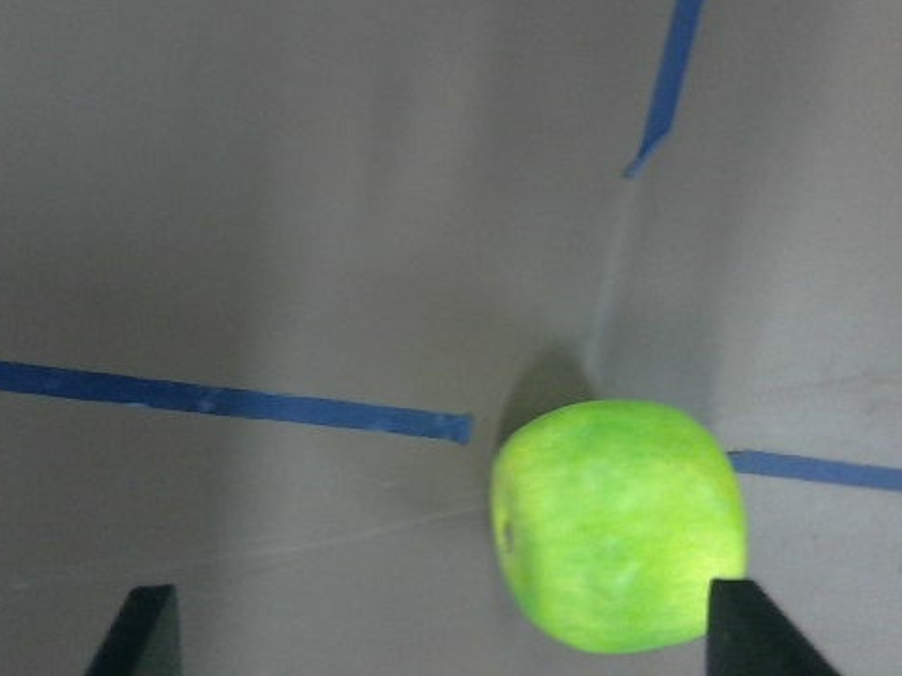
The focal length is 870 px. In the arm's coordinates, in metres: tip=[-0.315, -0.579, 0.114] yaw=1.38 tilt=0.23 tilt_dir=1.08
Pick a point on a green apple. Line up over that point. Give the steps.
Green apple: at (616, 506)
Spot straight below the gripper: (324, 398)
Gap right in the picture ≈ 0.072 m
Gap up in the picture ≈ -0.019 m
Picture right, in the arm's axes = (cos(yaw), sin(yaw)) = (cos(1.38), sin(1.38)) = (0.190, 0.982)
Picture up, in the arm's axes = (-sin(yaw), cos(yaw)) = (-0.982, 0.190)
Move = gap right * picture right + gap up * picture up = 0.072 * (0.190, 0.982) + (-0.019) * (-0.982, 0.190) = (0.032, 0.067) m
Target = tip + move = (-0.315, -0.579) + (0.032, 0.067) = (-0.283, -0.512) m
Distance to move = sqrt(0.032^2 + 0.067^2) = 0.074 m
Already lined up (within 0.02 m)? 0.074 >= 0.02, so no
